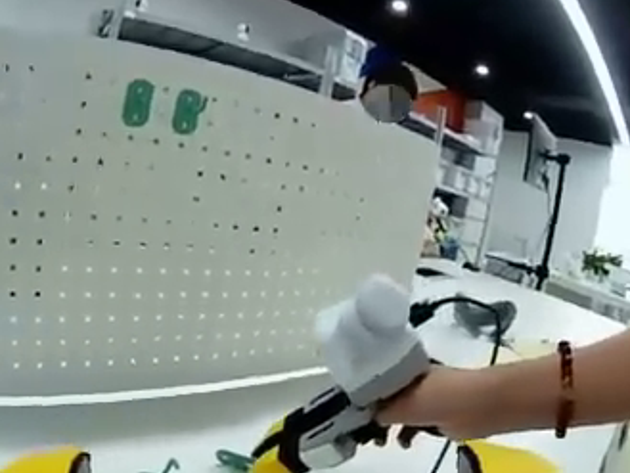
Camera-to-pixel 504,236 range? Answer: Along the camera's viewing axis, pixel 504,236 is 502.0 cm out.
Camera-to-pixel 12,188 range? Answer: Along the camera's viewing axis, pixel 12,188 is 28.1 cm out.
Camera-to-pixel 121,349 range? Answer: Along the camera's viewing axis, pixel 121,349 is 38.0 cm out.
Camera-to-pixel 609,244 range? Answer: Along the camera's viewing axis, pixel 609,244 is 441.9 cm out.
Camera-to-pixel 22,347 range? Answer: Along the camera's viewing axis, pixel 22,347 is 30.9 cm out.
